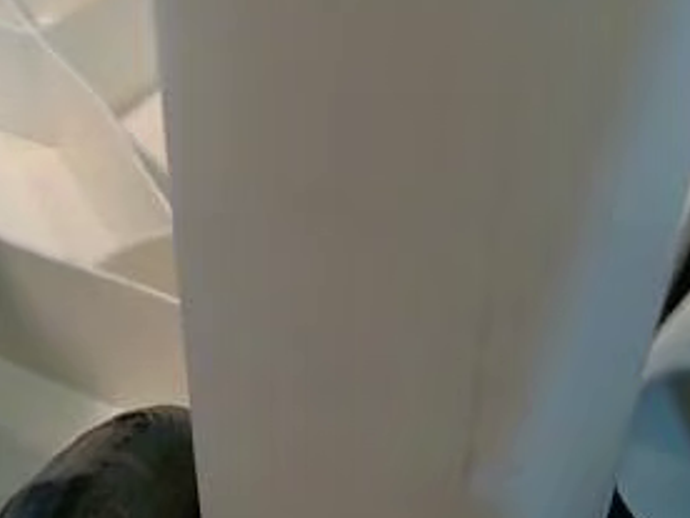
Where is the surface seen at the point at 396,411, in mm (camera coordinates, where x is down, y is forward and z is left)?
(10, 64, -3)

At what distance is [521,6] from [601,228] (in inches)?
0.58

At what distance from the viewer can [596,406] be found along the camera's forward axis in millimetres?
69

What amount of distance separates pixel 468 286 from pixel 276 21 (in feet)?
0.06

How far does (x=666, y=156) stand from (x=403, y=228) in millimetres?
17

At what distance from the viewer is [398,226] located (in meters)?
0.06

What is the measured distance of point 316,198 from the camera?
59mm

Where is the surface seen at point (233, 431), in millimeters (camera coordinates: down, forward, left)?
(12, 70, 8)

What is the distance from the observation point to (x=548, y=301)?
0.06 meters

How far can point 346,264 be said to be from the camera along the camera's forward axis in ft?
0.20

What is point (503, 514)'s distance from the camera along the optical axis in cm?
6.9

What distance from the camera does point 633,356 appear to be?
0.07m

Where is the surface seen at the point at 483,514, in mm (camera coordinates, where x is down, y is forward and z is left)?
(18, 69, -10)

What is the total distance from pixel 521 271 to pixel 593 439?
1.8 centimetres

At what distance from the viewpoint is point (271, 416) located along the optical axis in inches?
2.65

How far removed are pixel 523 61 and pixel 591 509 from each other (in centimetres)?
3.8

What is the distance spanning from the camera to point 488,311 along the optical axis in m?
0.06
